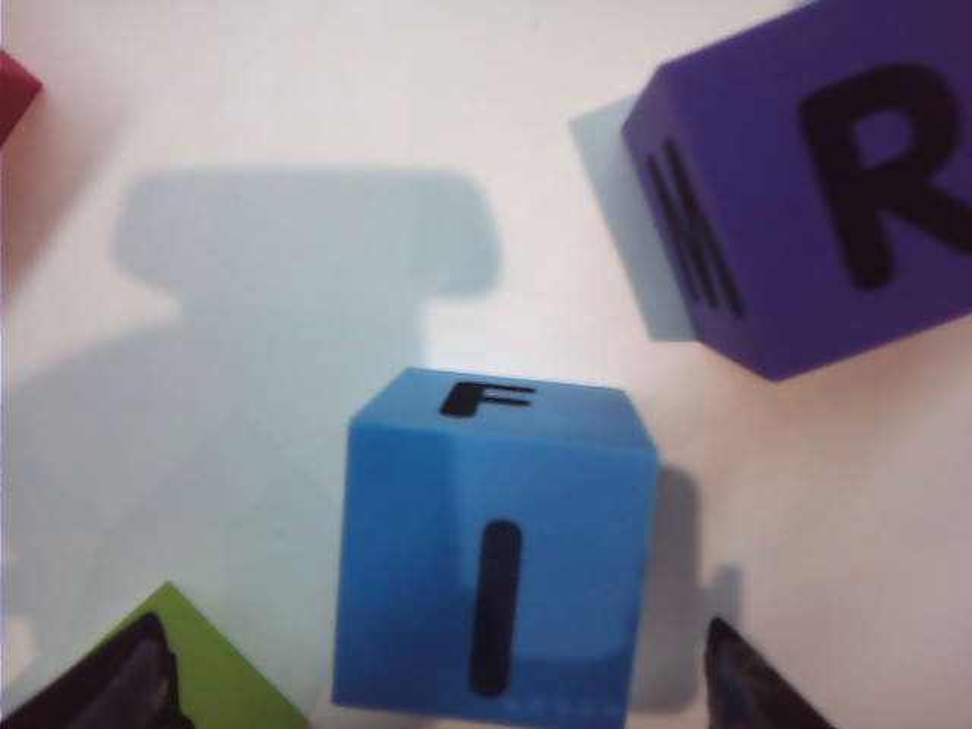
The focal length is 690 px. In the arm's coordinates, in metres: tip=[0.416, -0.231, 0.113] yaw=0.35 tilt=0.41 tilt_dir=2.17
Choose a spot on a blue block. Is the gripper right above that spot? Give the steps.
Blue block: at (501, 500)
Going straight down, the gripper lands at: (454, 587)
Offset right in the image ≈ 0.008 m
Offset up in the image ≈ 0.015 m
Image right, in the arm's axes = (cos(yaw), sin(yaw)) = (cos(0.35), sin(0.35)) = (0.939, 0.343)
Image up, in the arm's axes = (-sin(yaw), cos(yaw)) = (-0.343, 0.939)
Move = offset right × image right + offset up × image up = 0.008 × (0.939, 0.343) + 0.015 × (-0.343, 0.939) = (0.002, 0.017) m
Goal = tip + move = (0.416, -0.231) + (0.002, 0.017) = (0.418, -0.214) m
Length of the move = √(0.002² + 0.017²) = 0.017 m
Lined up (within 0.02 m)? 0.017 < 0.02, so yes
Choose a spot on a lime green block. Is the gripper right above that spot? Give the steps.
Lime green block: at (224, 694)
Going straight down, the gripper lands at: (454, 587)
Offset right in the image ≈ -0.060 m
Offset up in the image ≈ -0.046 m
Image right, in the arm's axes = (cos(yaw), sin(yaw)) = (cos(0.35), sin(0.35)) = (0.939, 0.343)
Image up, in the arm's axes = (-sin(yaw), cos(yaw)) = (-0.343, 0.939)
Move = offset right × image right + offset up × image up = -0.060 × (0.939, 0.343) + (-0.046) × (-0.343, 0.939) = (-0.041, -0.064) m
Goal = tip + move = (0.416, -0.231) + (-0.041, -0.064) = (0.375, -0.295) m
Length of the move = √((-0.041)² + (-0.064)²) = 0.076 m
Lined up (within 0.02 m)? 0.076 ≥ 0.02, so no
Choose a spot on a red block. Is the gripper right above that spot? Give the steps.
Red block: at (18, 87)
Going straight down, the gripper lands at: (454, 587)
Offset right in the image ≈ -0.102 m
Offset up in the image ≈ 0.090 m
Image right, in the arm's axes = (cos(yaw), sin(yaw)) = (cos(0.35), sin(0.35)) = (0.939, 0.343)
Image up, in the arm's axes = (-sin(yaw), cos(yaw)) = (-0.343, 0.939)
Move = offset right × image right + offset up × image up = -0.102 × (0.939, 0.343) + 0.090 × (-0.343, 0.939) = (-0.127, 0.050) m
Goal = tip + move = (0.416, -0.231) + (-0.127, 0.050) = (0.289, -0.181) m
Length of the move = √((-0.127)² + 0.050²) = 0.136 m
Lined up (within 0.02 m)? 0.136 ≥ 0.02, so no
